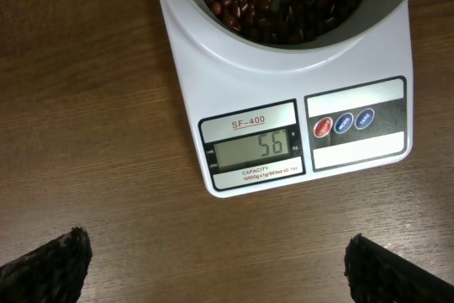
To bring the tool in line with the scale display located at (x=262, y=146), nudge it right.
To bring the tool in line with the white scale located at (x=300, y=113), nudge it right.
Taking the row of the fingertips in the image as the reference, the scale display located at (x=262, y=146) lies above it.
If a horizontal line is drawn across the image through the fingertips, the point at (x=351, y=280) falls below it.
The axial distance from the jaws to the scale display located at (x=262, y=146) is 4.1 inches.
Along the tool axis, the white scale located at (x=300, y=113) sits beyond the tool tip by 4.3 inches.
